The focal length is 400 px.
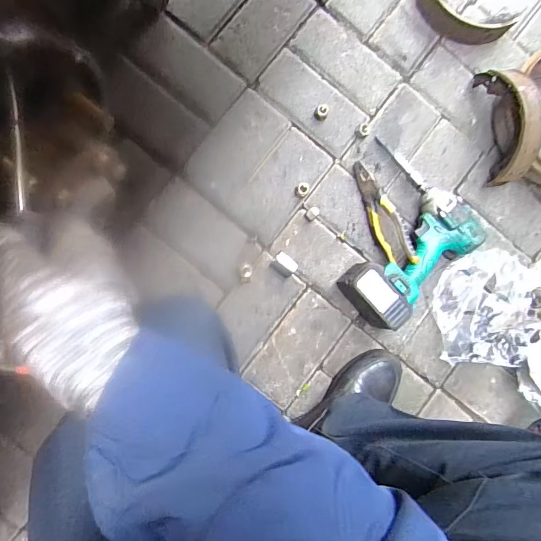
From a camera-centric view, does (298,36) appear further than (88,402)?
Yes

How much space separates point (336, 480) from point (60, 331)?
0.567 ft

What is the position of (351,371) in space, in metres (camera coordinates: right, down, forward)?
(0.137, 0.173, 0.697)

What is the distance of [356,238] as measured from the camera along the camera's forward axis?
2.407 feet

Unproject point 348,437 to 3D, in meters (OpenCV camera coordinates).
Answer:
(0.106, 0.231, 0.563)

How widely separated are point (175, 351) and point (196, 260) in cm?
45.7

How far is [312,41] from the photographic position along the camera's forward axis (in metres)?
0.738

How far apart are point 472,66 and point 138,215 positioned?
2.206ft

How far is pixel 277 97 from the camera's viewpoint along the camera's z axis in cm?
72.2

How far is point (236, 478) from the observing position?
0.205m

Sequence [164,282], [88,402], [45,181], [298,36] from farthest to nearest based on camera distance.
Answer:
1. [298,36]
2. [164,282]
3. [45,181]
4. [88,402]

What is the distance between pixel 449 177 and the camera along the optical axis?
773 mm

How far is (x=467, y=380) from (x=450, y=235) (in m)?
0.277

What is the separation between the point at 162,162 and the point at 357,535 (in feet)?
1.938

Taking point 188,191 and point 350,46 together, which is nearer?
point 188,191

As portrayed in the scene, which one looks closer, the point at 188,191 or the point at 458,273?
the point at 188,191

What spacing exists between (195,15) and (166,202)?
12.99 inches

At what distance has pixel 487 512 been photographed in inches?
13.54

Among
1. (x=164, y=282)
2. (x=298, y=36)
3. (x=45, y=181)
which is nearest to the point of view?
(x=45, y=181)

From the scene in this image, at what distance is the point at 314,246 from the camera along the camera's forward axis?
2.361ft

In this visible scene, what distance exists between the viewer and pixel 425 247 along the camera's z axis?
0.700 metres

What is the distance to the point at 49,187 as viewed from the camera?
0.286 m

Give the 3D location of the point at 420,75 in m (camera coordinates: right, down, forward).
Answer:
(0.272, -0.356, 0.767)
